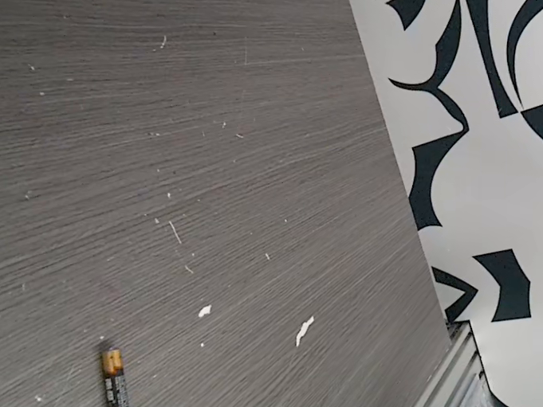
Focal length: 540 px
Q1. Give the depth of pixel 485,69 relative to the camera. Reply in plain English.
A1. The range from the camera to pixel 485,69 is 65.4 cm.

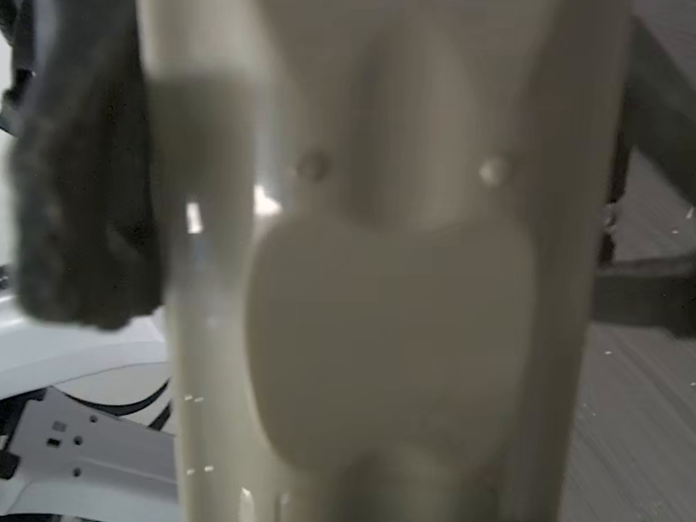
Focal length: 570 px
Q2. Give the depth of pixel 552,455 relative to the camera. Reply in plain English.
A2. The range from the camera to pixel 552,455 is 7.0 cm.

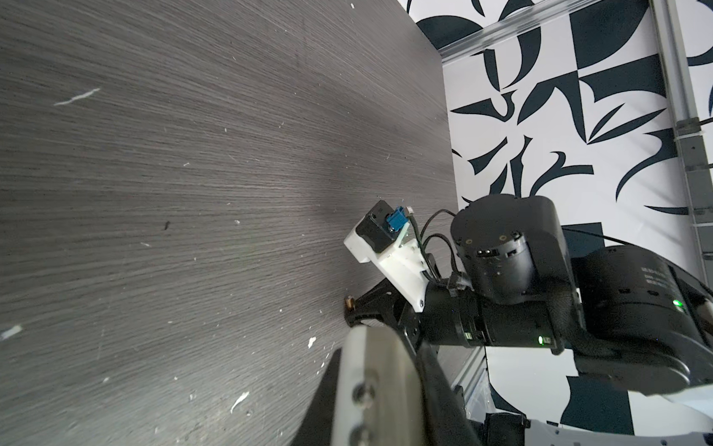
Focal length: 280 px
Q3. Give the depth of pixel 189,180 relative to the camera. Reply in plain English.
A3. The range from the camera to pixel 189,180 is 21.5 cm.

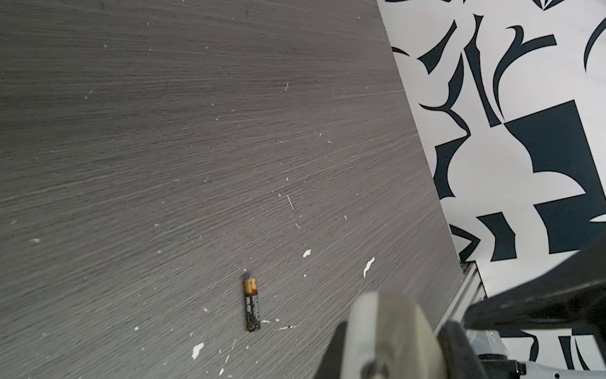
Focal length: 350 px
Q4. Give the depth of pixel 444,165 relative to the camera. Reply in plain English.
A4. The range from the camera to pixel 444,165 is 72.5 cm.

